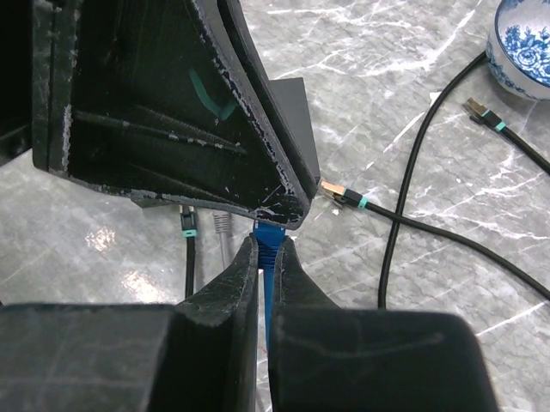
(1) Determine whether point column 45, row 58 is positioned farther from the camera than point column 399, row 84.
Solution: Nope
(2) I'm trying to figure out how much farther back point column 388, row 279 is than point column 229, row 205. Any idea? In millimeters, please. Just the number.
Solution: 163
(3) How far is point column 388, row 279 from point column 254, row 111? In millimeters, please. Just the number.
Solution: 228
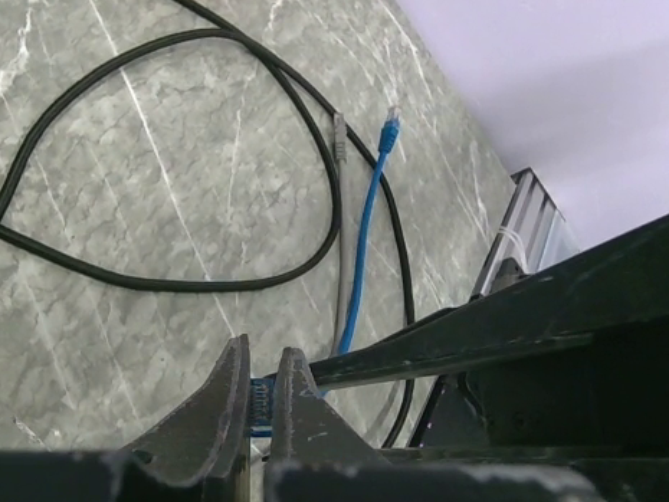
(4) Determine whether point column 645, row 478 is positioned farther from the camera than point column 635, row 61.
Solution: Nope
(5) I'm trying to figure out how much farther back point column 533, row 209 is than point column 43, row 240. Any idea? In millimeters, please. Just the number.
Solution: 448
(6) How far is point column 645, row 478 from point column 452, row 210? In millimeters, please. Just the number.
Solution: 483
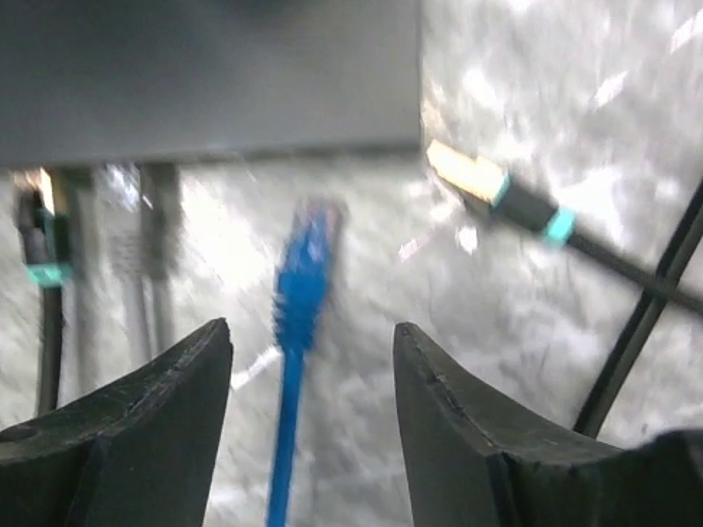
(7) I'm trying to figure out how much farther back point column 497, row 39 is than point column 153, row 364. Any idea? In millimeters, please. Just the number.
Solution: 53
(8) How far is point column 471, row 329 from point column 48, row 175? In millimeters, please. Just the number.
Solution: 134
